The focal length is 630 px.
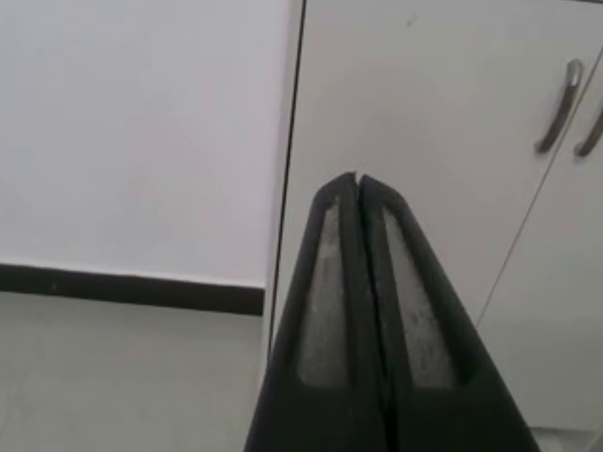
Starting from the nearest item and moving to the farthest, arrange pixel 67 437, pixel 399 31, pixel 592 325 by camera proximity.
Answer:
1. pixel 399 31
2. pixel 592 325
3. pixel 67 437

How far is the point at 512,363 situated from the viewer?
832 millimetres

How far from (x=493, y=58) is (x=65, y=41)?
1.943 ft

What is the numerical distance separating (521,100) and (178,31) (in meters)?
0.478

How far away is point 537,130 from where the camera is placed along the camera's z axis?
572 mm

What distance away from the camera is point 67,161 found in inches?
39.06

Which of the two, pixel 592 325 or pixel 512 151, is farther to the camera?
pixel 592 325

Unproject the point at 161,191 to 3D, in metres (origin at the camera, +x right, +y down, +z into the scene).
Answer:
(-0.230, -0.057, 1.029)

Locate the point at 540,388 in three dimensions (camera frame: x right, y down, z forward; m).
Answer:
(0.337, 0.228, 0.875)

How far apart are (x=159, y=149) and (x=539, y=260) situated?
1.899 ft

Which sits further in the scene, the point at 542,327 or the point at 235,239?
the point at 235,239

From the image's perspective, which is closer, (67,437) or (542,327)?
(542,327)

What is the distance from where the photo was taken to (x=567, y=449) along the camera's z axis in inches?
40.90

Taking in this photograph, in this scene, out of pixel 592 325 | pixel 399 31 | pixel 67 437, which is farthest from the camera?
pixel 67 437

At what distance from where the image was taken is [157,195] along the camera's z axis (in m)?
1.033

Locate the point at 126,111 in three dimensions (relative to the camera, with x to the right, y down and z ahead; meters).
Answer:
(-0.257, -0.169, 0.920)

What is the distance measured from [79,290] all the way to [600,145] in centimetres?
95.7

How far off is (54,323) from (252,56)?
65.6cm

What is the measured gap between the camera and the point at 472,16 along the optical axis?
1.612ft

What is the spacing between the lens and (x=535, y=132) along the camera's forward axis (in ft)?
1.882

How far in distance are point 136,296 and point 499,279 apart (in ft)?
2.403

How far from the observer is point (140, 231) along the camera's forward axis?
3.599ft

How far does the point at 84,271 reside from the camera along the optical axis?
1.170m
